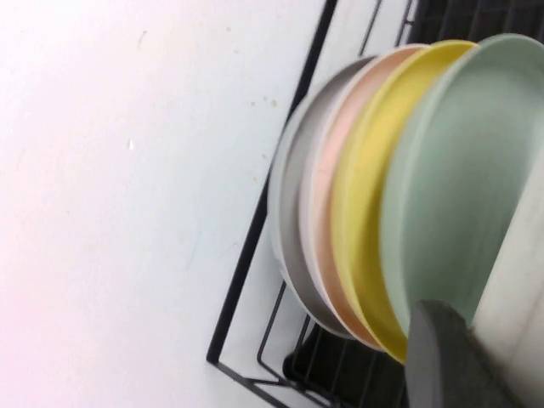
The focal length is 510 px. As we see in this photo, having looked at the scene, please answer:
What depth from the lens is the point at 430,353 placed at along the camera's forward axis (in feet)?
0.306

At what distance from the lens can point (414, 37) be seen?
0.496m

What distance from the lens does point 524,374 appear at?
0.096 m

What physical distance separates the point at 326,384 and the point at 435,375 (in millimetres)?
412

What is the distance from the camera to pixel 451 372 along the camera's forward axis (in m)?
0.082

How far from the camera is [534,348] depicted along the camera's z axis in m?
0.093

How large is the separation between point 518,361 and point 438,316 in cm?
1.6

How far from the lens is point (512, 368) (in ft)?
0.328

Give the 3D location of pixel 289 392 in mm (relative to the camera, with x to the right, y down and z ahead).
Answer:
(19, 169, 480)

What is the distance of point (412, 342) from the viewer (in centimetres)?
11.3

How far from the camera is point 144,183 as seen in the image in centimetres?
34.3

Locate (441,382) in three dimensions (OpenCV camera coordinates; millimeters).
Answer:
(27, 26, 79)

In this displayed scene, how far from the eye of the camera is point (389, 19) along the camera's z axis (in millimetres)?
475

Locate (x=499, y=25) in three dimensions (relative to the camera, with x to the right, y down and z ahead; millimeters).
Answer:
(210, -169, 472)
